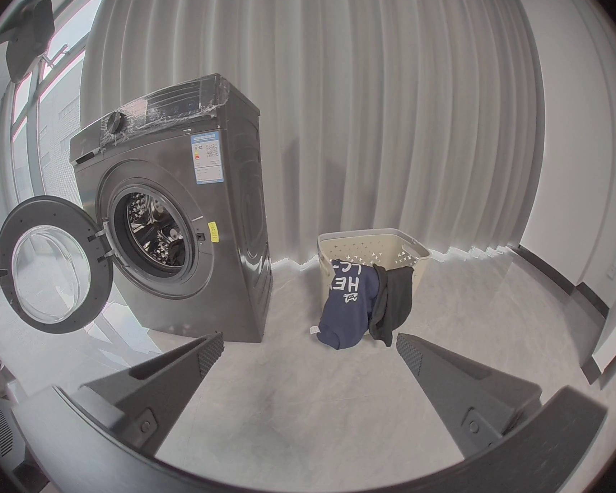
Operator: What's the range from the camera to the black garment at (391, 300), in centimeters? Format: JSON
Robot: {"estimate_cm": 53.0}
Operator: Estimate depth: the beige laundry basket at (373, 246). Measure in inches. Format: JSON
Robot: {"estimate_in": 31.2}
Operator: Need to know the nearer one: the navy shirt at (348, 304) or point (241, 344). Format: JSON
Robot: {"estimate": "navy shirt at (348, 304)"}
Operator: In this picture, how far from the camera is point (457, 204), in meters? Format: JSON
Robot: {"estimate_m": 1.019}
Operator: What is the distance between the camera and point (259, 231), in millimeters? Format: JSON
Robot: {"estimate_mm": 690}
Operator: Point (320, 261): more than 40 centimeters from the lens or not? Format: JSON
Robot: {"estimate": true}
